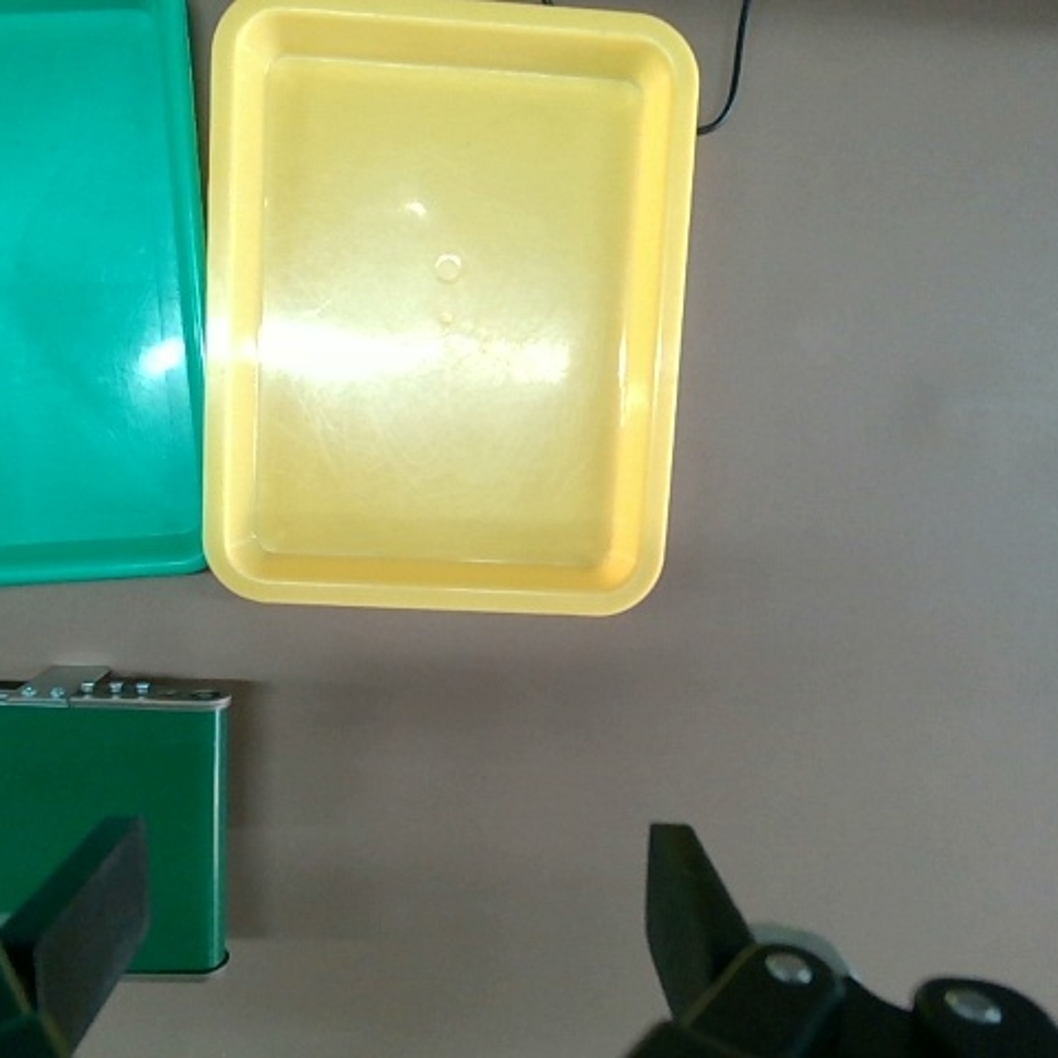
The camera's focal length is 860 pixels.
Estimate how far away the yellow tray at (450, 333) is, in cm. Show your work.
True size ≈ 26.4 cm
Edge pixels: (211, 294), (682, 315)
Size in the image = sqrt((682 - 211)^2 + (315 - 294)^2) = 471 px
Distance = focal length * true size / size in the image = 860 * 26.4 / 471 = 48.2 cm
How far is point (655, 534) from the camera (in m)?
0.496
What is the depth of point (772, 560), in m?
0.529
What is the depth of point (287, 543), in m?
0.512
